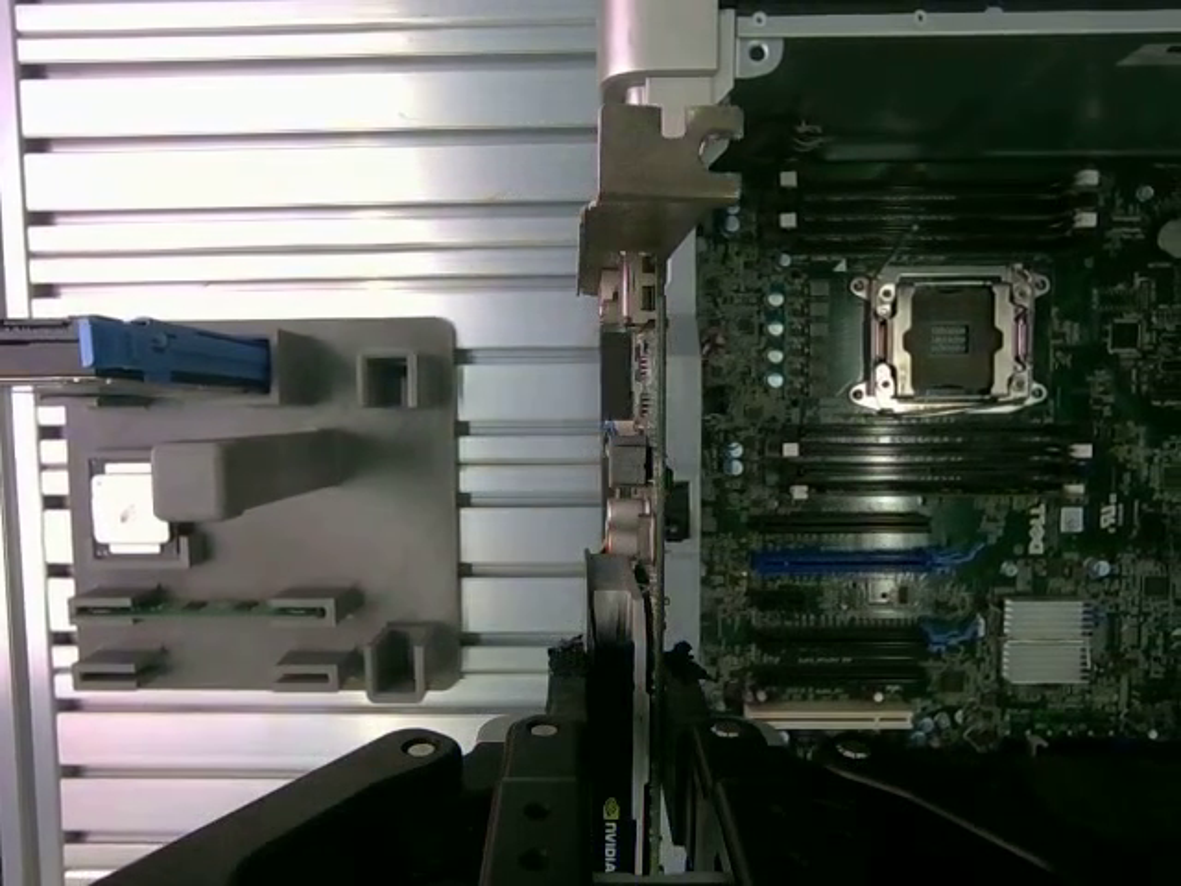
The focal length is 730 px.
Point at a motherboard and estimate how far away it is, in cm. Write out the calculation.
Position in the image: (942, 349)
Endpoints: (939, 167), (939, 746)
Size in pixels = 746 - 167 = 579 px
True size ≈ 30.3 cm
Depth = focal length · true size / size in pixels = 730 · 30.3 / 579 = 38.2 cm
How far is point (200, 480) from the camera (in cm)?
26.2
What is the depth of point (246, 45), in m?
0.396
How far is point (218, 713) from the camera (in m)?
0.420
